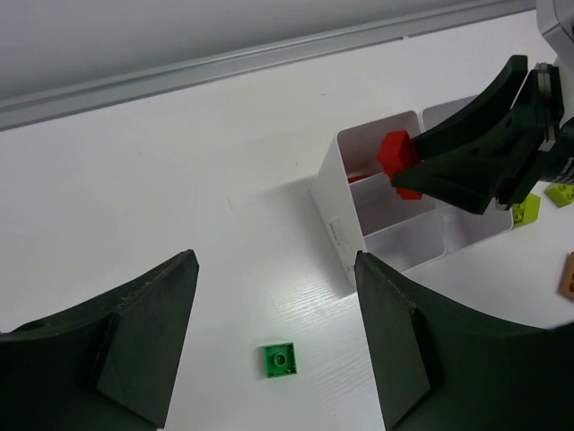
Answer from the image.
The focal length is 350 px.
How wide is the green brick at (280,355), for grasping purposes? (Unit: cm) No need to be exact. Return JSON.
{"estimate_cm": 3}
